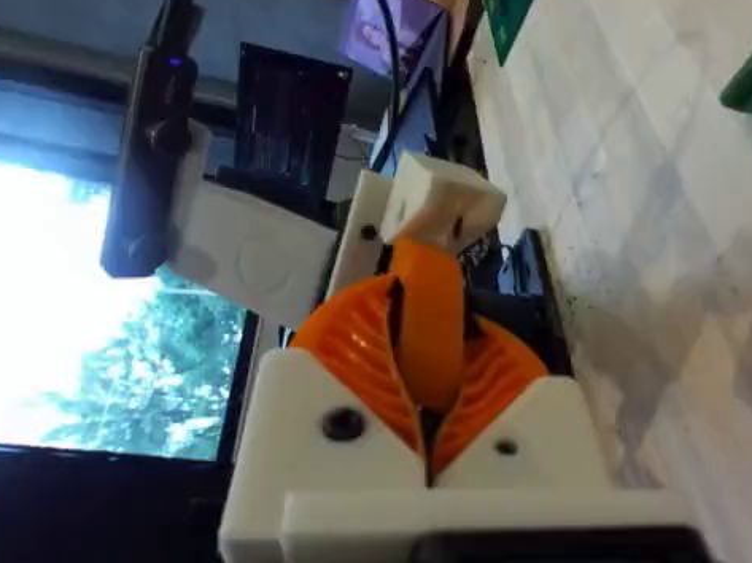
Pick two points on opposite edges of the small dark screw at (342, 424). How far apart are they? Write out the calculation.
True size ≈ 1.0 cm
Edge pixels: (321, 424), (364, 424)
Size in the image = 364 − 321 = 43 px
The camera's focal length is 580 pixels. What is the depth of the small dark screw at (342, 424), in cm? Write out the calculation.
Distance = focal length × true size / size in the image = 580 × 1.0 / 43 = 13.5 cm
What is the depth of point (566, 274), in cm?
45.7
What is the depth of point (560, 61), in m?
0.54
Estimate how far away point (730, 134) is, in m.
0.31
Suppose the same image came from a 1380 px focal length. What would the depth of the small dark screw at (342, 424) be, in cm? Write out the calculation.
Distance = focal length × true size / size in the image = 1380 × 1.0 / 43 = 32.1 cm
